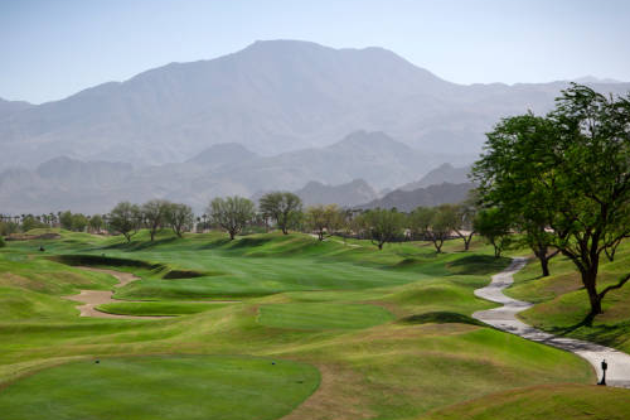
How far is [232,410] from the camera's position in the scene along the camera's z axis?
17.2 meters

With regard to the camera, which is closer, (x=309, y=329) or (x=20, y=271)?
(x=309, y=329)

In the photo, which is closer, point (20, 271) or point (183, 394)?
point (183, 394)

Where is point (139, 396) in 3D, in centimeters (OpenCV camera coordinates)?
(-648, 688, 1810)

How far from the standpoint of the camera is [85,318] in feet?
155

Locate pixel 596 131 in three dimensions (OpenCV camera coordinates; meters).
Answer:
(19.48, -5.37, 35.98)

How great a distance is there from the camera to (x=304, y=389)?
20460 mm

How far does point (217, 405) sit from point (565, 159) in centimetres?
3026

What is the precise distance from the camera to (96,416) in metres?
15.7

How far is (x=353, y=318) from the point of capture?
140ft

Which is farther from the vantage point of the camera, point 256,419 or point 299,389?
point 299,389

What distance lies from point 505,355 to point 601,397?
14.1m

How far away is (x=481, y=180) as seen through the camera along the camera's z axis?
48.3m

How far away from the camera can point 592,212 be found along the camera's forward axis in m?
37.2

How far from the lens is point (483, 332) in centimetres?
3029

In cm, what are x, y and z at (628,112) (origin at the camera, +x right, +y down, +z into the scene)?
(2106, -649, 3511)

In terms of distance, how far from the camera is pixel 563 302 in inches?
1687

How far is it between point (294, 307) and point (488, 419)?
31.8 m

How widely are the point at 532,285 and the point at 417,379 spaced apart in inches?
1662

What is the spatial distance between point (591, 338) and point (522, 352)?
8634mm

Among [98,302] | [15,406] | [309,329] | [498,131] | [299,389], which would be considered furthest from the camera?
[98,302]

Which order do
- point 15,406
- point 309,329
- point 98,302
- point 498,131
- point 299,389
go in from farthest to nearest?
1. point 98,302
2. point 498,131
3. point 309,329
4. point 299,389
5. point 15,406

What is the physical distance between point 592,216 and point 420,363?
66.0ft
